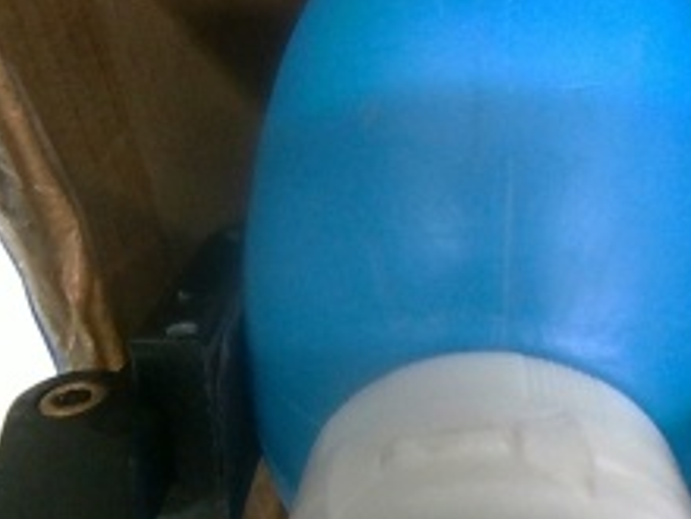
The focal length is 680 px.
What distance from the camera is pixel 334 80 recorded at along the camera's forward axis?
7.3 cm

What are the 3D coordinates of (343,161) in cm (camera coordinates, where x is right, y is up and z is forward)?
(0.0, 1.0, 7.2)

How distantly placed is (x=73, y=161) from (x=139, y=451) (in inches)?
1.34

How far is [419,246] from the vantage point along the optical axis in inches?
2.77

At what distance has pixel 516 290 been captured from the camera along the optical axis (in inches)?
2.71

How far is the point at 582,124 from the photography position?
0.068m

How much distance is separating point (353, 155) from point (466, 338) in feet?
0.073

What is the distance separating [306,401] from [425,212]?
0.083 feet

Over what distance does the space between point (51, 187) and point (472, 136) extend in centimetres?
4.5

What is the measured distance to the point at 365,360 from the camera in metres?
0.073

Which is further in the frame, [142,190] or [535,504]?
[142,190]

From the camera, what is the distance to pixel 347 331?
0.243 feet

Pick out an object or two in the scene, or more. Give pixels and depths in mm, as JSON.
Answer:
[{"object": "box", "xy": [92, 80], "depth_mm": 85}, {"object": "blue bottle", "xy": [500, 155], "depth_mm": 68}, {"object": "white cap", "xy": [500, 504], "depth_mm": 54}]

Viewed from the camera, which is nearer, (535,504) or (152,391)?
(535,504)

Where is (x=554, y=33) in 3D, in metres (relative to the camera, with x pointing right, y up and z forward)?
(0.022, 0.024, 0.068)

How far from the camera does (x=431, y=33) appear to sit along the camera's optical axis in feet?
0.228

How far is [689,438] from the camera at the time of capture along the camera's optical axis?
74 millimetres
